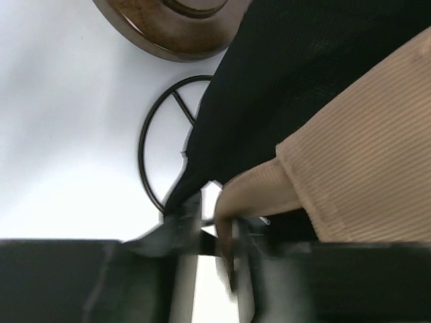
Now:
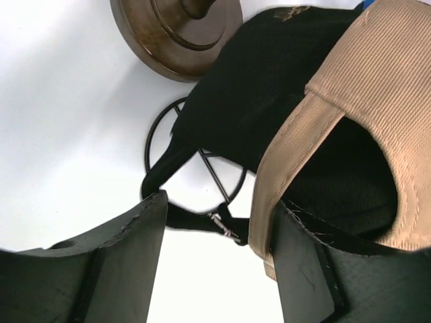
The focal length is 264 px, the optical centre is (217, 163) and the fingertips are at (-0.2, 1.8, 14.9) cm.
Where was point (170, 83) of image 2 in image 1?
[165, 63]
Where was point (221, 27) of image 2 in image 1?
out of view
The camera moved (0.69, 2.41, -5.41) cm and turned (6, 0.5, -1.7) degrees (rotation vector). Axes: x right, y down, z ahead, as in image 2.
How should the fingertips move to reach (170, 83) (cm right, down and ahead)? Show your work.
In image 1: (165, 63)
Lens distortion: small, but the shift is too small to rely on once the turn is undone
Depth ≈ 28.6 cm
Right of the camera = (x - centre x) · depth / focal length = (170 - 217) · 28.6 / 264 = -5.1 cm
Down from the camera = (y - centre y) · depth / focal length = (83 - 163) · 28.6 / 264 = -8.7 cm
Offset = (right, down, depth) - fingertips = (-5.1, -8.7, 28.6) - (-0.2, 1.8, 14.9) = (-4.9, -10.5, 13.7) cm
Between the fingers? no
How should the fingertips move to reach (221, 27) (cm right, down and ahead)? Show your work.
In image 1: out of view, so can't triangulate
Depth ≈ 29.7 cm
Right of the camera = (x - centre x) · depth / focal length = (221 - 217) · 29.7 / 264 = 0.5 cm
Down from the camera = (y - centre y) · depth / focal length = (27 - 163) · 29.7 / 264 = -15.3 cm
Offset = (right, down, depth) - fingertips = (0.5, -15.3, 29.7) - (-0.2, 1.8, 14.9) = (0.7, -17.1, 14.8) cm
Between the fingers? no
